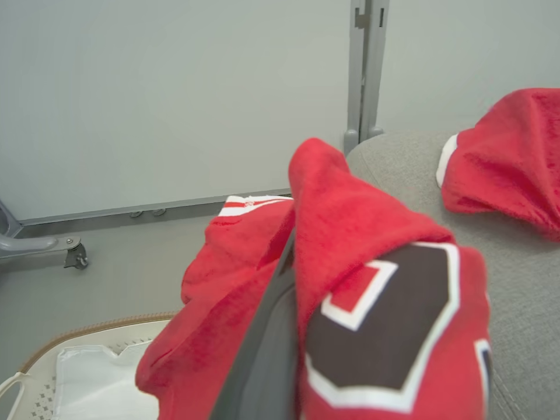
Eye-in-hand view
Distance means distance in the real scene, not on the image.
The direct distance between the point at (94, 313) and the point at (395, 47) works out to 35.6 in.
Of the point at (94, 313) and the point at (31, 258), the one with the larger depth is the point at (31, 258).
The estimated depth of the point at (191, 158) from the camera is 30.1 in.
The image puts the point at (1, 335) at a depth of 25.6 in.
